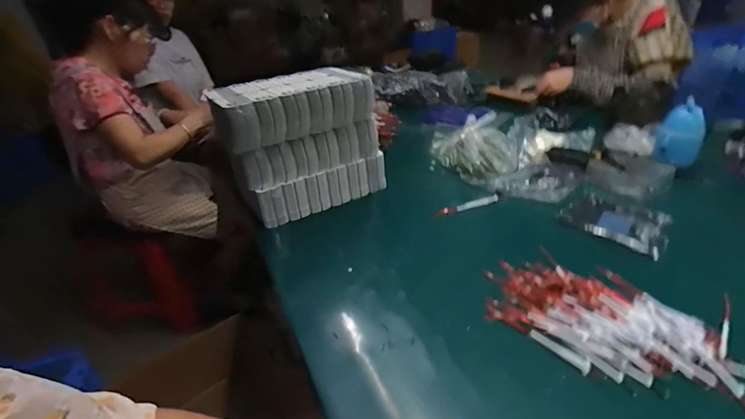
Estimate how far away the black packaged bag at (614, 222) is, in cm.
69.2
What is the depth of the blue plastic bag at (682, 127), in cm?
80.9
